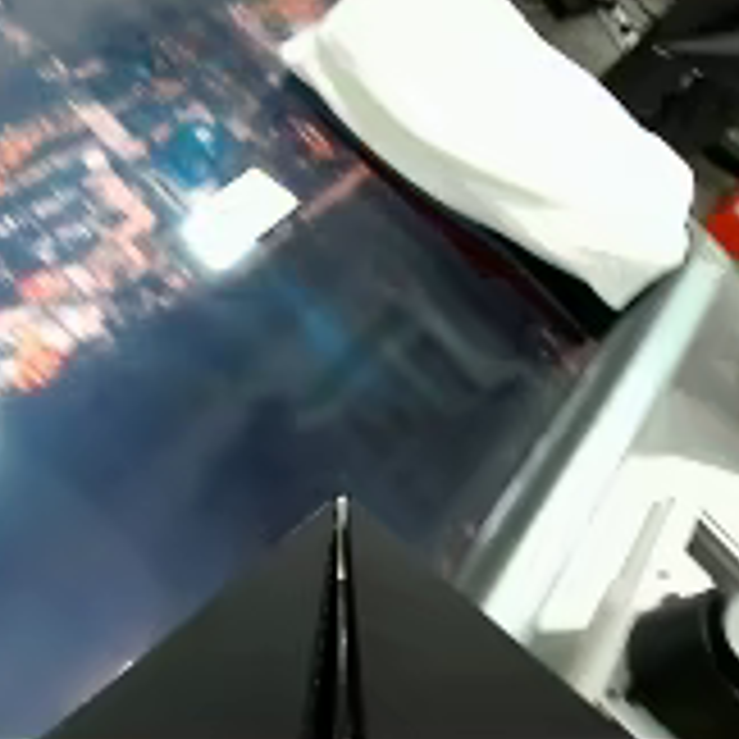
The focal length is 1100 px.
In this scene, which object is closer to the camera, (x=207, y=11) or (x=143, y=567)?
(x=143, y=567)

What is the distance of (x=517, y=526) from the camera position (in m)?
0.815

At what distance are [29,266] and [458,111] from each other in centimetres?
38.9

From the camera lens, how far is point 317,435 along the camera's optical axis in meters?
0.741

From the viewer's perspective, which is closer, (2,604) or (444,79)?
(2,604)

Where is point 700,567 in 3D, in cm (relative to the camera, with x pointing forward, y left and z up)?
(89.1, -26.7, -16.0)

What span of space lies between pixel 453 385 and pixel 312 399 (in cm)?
13.7

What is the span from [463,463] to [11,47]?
433 millimetres

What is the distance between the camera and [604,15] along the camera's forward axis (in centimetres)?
305.0

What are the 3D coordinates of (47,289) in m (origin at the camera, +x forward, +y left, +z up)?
(0.672, 0.199, 0.049)

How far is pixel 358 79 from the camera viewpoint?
2.890 ft

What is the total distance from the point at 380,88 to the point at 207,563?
0.423 metres

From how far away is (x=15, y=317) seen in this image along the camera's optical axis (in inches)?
25.59

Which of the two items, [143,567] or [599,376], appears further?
[599,376]

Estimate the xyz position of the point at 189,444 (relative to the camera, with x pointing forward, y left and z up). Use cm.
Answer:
(67.9, 11.2, -4.7)

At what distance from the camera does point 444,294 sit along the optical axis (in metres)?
0.885

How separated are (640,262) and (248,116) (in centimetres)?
35.4

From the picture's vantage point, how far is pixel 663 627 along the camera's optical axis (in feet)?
2.536

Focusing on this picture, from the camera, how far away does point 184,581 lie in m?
0.634

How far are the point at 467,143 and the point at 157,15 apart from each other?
0.865ft

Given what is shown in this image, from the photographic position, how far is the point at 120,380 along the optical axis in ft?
2.203
